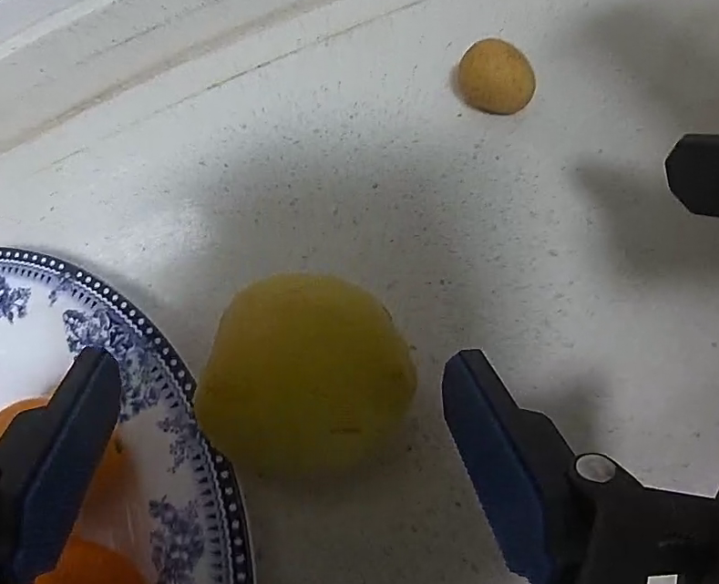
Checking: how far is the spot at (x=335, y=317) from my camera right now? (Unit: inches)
4.6
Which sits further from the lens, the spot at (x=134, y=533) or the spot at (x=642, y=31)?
spot at (x=642, y=31)
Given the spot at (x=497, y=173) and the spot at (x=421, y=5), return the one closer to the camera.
spot at (x=497, y=173)
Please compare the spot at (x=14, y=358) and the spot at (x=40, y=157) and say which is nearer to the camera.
spot at (x=14, y=358)
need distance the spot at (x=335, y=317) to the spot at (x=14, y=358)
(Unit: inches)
4.4
